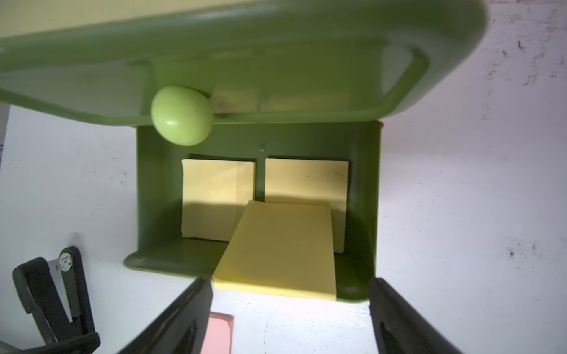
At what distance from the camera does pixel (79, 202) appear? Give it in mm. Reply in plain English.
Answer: It's 328 mm away.
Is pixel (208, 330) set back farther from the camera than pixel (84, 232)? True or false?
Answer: False
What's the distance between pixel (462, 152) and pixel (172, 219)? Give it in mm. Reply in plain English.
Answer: About 336 mm.
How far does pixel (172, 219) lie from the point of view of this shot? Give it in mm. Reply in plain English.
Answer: 214 mm, roughly.
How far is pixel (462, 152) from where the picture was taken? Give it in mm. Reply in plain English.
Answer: Maybe 232 mm.
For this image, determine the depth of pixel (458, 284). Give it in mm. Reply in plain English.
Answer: The camera is 224 mm from pixel (458, 284).
